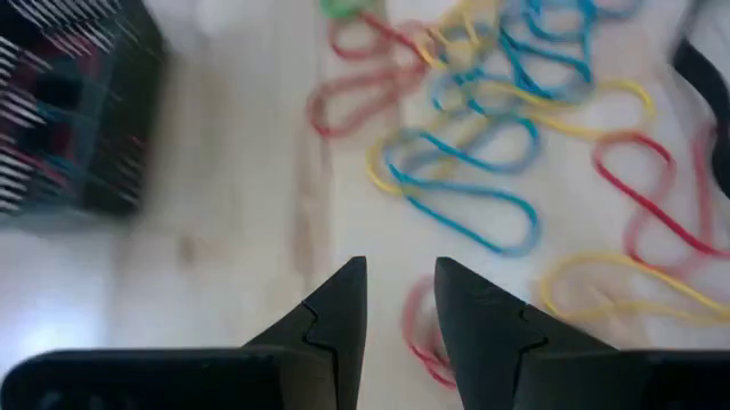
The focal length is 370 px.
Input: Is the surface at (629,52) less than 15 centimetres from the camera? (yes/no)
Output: No
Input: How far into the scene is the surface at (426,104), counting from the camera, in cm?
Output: 20.4 centimetres
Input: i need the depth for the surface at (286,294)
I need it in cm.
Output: 18.4 centimetres
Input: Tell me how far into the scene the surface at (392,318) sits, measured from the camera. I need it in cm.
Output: 17.2 centimetres
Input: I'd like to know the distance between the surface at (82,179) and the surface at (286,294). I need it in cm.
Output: 10.8 centimetres
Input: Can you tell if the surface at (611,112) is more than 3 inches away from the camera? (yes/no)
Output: Yes
